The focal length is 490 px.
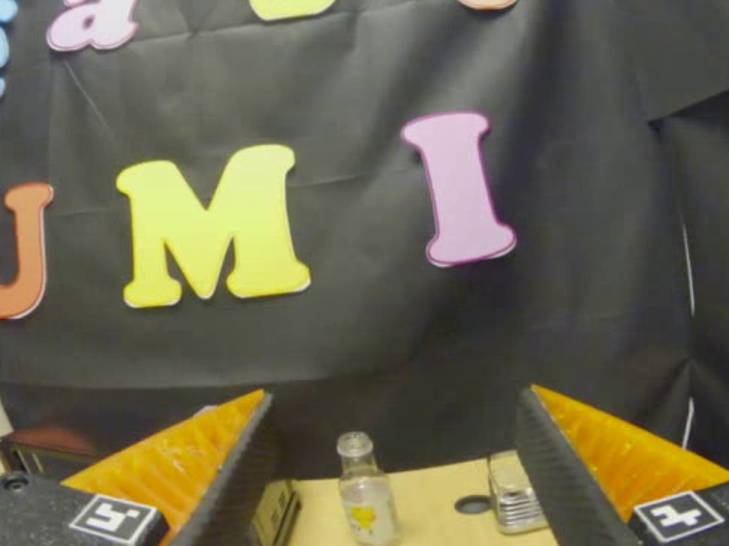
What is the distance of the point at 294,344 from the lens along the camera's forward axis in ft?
2.707

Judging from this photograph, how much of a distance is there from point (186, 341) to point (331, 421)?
302mm

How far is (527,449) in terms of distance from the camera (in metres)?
0.135

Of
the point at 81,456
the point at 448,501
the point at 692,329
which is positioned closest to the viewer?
the point at 81,456

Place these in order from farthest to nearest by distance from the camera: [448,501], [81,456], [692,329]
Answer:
[692,329], [448,501], [81,456]

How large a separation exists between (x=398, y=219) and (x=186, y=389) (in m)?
0.521

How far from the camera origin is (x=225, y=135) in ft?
2.707

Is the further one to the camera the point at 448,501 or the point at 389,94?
the point at 389,94

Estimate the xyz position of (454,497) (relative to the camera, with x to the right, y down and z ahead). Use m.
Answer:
(0.125, 0.382, 0.632)

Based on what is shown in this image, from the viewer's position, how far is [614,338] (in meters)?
0.796

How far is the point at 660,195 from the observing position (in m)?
0.769

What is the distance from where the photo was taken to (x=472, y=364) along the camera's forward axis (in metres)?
0.828

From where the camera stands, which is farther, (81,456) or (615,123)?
(615,123)

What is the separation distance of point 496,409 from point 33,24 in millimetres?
1361

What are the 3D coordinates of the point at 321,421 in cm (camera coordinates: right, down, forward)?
(-7.9, 30.2, 82.2)

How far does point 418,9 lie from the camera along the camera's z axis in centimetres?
81.1

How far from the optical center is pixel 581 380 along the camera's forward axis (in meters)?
0.812

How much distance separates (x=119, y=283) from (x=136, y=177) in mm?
227

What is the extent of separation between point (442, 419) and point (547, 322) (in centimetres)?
27.4

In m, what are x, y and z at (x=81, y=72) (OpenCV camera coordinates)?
(-0.611, -0.453, 0.803)

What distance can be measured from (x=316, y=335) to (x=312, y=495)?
314 mm

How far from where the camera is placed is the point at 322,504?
66.2cm

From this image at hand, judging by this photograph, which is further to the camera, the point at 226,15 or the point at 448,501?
the point at 226,15
